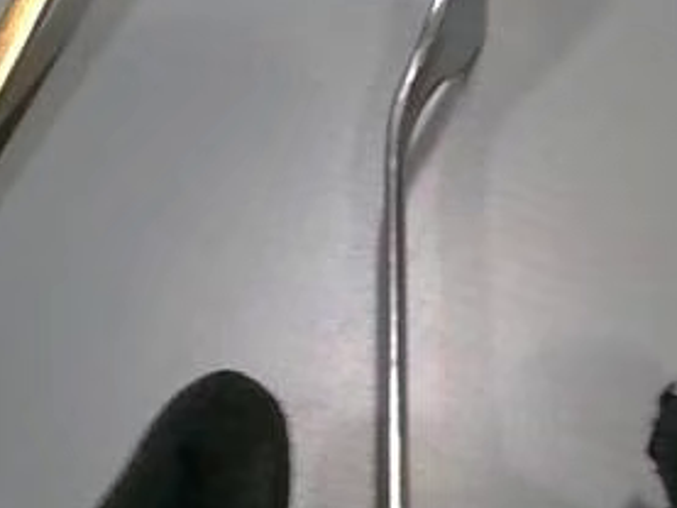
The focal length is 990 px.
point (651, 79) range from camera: 5.6 inches
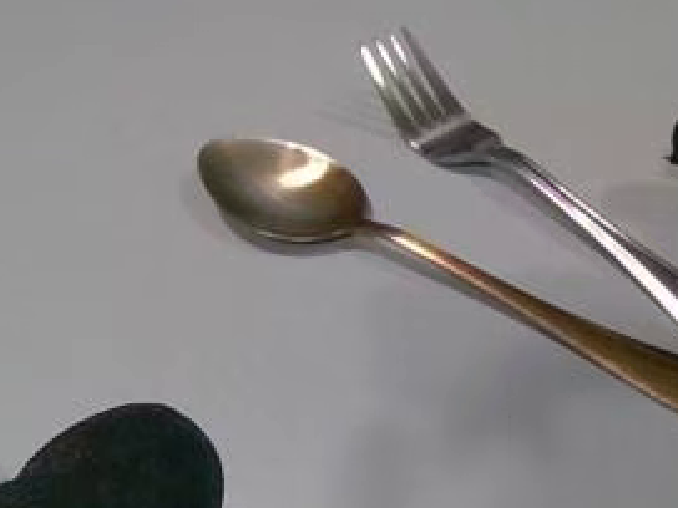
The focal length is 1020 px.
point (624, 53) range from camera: 14.9 inches
